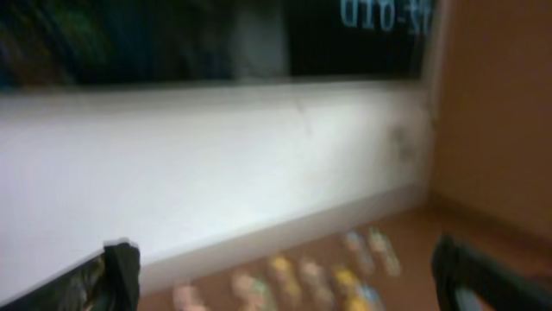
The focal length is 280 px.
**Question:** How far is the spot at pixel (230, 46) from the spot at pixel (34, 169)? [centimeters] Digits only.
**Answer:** 43.9

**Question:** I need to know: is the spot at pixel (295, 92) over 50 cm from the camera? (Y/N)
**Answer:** Y.

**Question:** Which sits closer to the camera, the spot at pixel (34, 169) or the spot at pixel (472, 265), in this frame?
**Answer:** spot at pixel (472, 265)

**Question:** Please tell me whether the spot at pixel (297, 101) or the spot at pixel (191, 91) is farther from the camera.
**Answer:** spot at pixel (297, 101)

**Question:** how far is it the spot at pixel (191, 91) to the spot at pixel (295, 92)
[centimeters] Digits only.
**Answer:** 26.7

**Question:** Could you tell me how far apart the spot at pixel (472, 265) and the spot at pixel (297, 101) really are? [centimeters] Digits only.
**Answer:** 68.3

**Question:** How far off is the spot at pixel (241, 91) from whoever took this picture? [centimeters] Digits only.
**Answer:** 65.3

